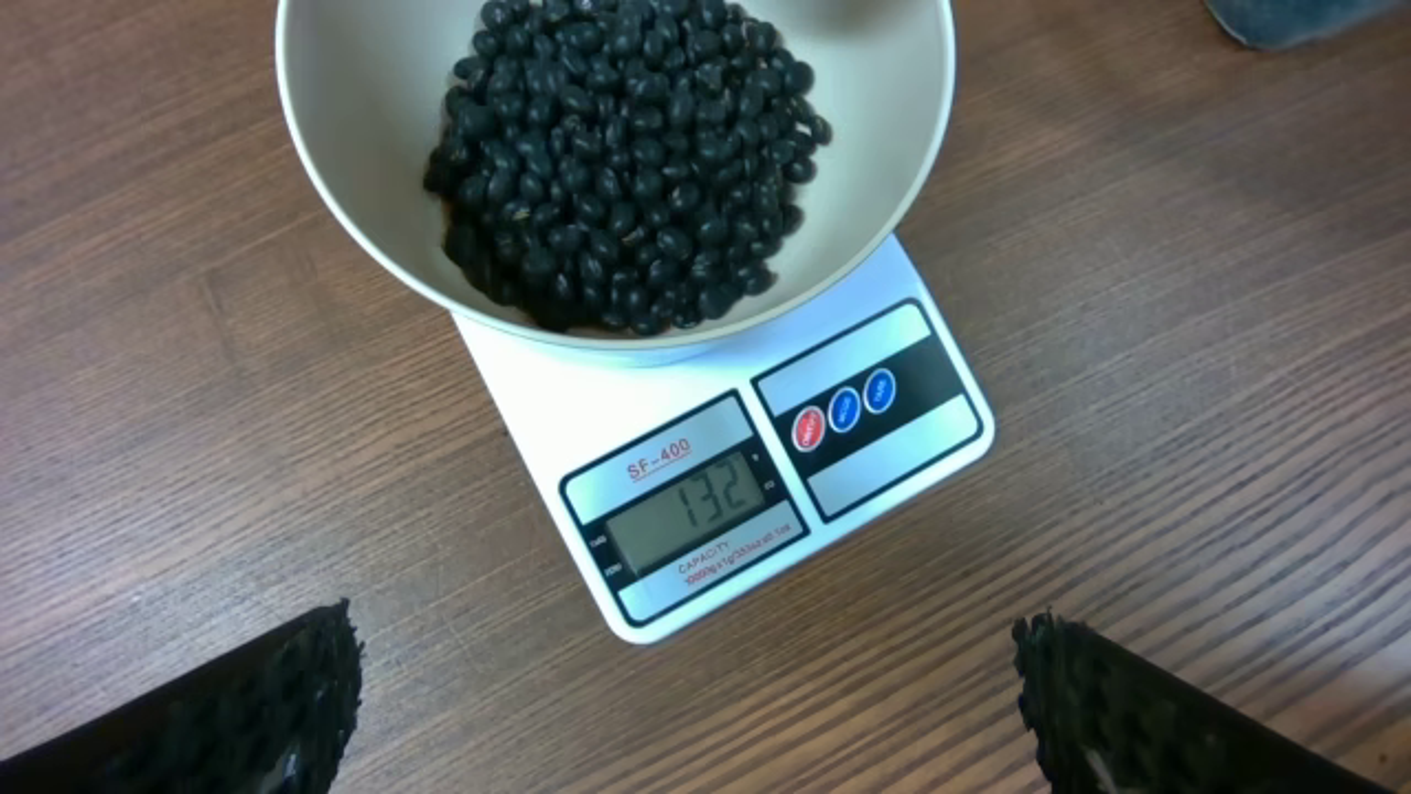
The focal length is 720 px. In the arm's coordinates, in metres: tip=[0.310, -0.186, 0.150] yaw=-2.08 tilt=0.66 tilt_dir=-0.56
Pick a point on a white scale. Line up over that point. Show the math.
White scale: at (717, 459)
Going straight down, the gripper lands at: (687, 590)
Error right in the picture ≈ 0.009 m
Error up in the picture ≈ 0.043 m
Picture right, in the arm's axes = (cos(yaw), sin(yaw)) = (cos(-2.08), sin(-2.08)) = (-0.487, -0.873)
Picture up, in the arm's axes = (-sin(yaw), cos(yaw)) = (0.873, -0.487)
Move = error right × picture right + error up × picture up = 0.009 × (-0.487, -0.873) + 0.043 × (0.873, -0.487) = (0.033, -0.029) m
Goal = tip + move = (0.310, -0.186) + (0.033, -0.029) = (0.343, -0.215) m
Distance to move = √(0.033² + (-0.029)²) = 0.044 m
Lined up already (within 0.02 m)? 0.044 ≥ 0.02, so no
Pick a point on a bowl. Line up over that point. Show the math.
Bowl: at (364, 51)
Going straight down, the gripper lands at: (687, 590)
Error right in the picture ≈ -0.096 m
Error up in the picture ≈ 0.149 m
Picture right, in the arm's axes = (cos(yaw), sin(yaw)) = (cos(-2.08), sin(-2.08)) = (-0.487, -0.873)
Picture up, in the arm's axes = (-sin(yaw), cos(yaw)) = (0.873, -0.487)
Move = error right × picture right + error up × picture up = -0.096 × (-0.487, -0.873) + 0.149 × (0.873, -0.487) = (0.177, 0.011) m
Goal = tip + move = (0.310, -0.186) + (0.177, 0.011) = (0.487, -0.175) m
Distance to move = √(0.177² + 0.011²) = 0.177 m
Lined up already (within 0.02 m)? 0.177 ≥ 0.02, so no
